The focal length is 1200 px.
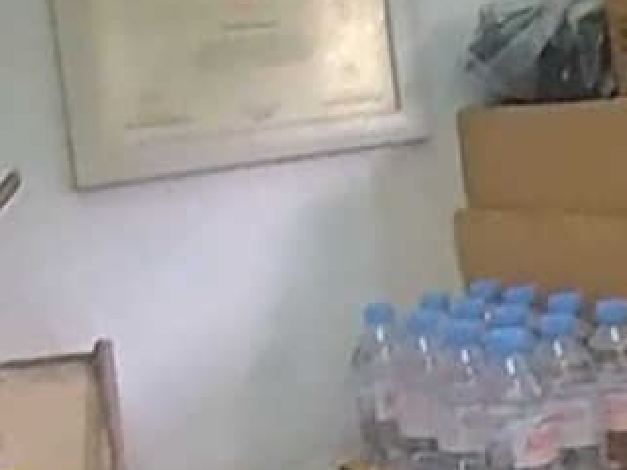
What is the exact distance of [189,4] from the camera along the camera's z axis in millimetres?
1017

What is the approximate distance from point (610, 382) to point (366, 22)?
0.41m

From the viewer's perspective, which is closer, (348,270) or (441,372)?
(441,372)

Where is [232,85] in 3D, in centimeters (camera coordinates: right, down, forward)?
(-7.1, -13.1, 104.6)

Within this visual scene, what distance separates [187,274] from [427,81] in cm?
30.5

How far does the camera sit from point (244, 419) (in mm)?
1101

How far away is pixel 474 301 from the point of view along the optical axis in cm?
105.1

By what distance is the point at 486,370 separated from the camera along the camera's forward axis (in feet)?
2.93

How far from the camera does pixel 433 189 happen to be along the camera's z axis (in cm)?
116.8

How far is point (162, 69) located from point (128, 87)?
34 millimetres

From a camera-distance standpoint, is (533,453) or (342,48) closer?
(533,453)

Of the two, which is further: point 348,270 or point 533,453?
point 348,270

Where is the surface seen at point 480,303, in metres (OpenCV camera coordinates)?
(0.145, 0.060, 1.045)

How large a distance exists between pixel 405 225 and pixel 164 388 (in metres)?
0.28

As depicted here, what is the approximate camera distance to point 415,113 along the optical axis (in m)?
1.15

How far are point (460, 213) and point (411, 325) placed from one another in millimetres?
219

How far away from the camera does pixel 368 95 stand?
1.13 metres

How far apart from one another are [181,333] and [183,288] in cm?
4.1

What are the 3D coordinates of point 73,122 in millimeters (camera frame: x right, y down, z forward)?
(-191, -89, 952)

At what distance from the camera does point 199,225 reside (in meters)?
1.05

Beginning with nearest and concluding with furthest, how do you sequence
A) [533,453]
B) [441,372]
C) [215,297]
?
[533,453] < [441,372] < [215,297]

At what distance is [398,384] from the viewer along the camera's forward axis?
995mm

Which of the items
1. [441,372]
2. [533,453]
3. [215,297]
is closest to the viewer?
[533,453]
